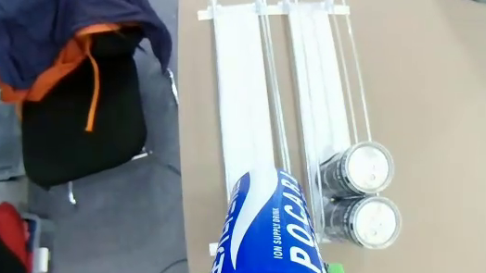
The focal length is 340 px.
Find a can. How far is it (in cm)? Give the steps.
Location: (367, 221)
Endpoints: (362, 197), (362, 245)
Span in the image = 245 - 197 = 48 px
True span ~ 5.0 cm
Depth = focal length * true span / span in the image = 340 * 5.0 / 48 = 35.4 cm
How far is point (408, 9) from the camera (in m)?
0.516
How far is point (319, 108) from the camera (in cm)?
48.5
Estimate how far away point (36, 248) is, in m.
1.173
